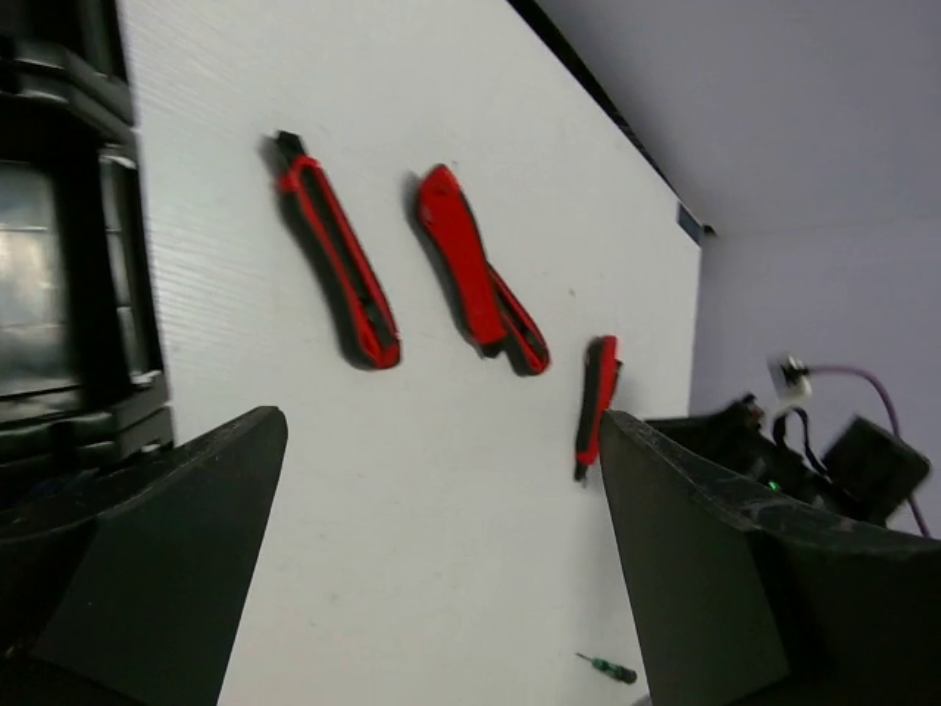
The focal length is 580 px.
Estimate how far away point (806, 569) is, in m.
0.060
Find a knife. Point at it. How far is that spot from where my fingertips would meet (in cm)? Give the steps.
Where the fingertips would meet: at (438, 423), depth ≈ 14.9 cm
Knife: at (596, 396), depth ≈ 61.8 cm
Ahead = object depth - fingertip depth = 61.8 - 14.9 = 46.9 cm
Right of the fingertips ≈ 15.2 cm
Down from the fingertips ≈ 2.4 cm
Straight-line distance = sqrt(ahead^2 + right^2 + down^2) = sqrt(46.9^2 + 15.2^2 + 2.4^2) = 49.4 cm
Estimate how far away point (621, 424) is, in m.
0.132
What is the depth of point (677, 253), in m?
0.832
